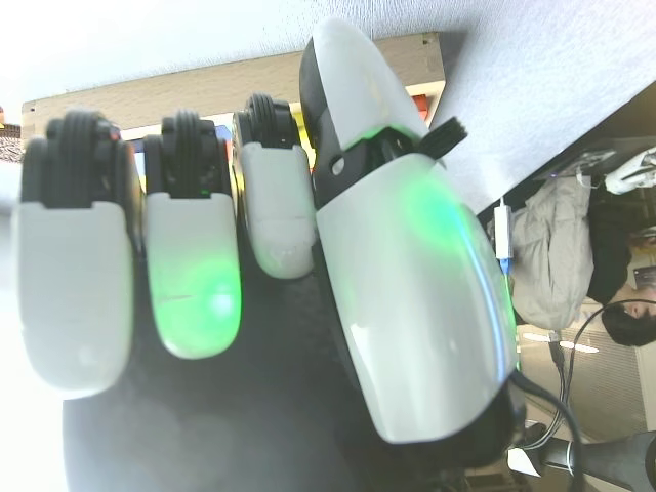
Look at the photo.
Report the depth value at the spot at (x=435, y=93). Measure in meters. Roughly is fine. 0.2
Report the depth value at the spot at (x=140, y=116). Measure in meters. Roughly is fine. 0.2
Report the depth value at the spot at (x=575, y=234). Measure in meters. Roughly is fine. 1.4
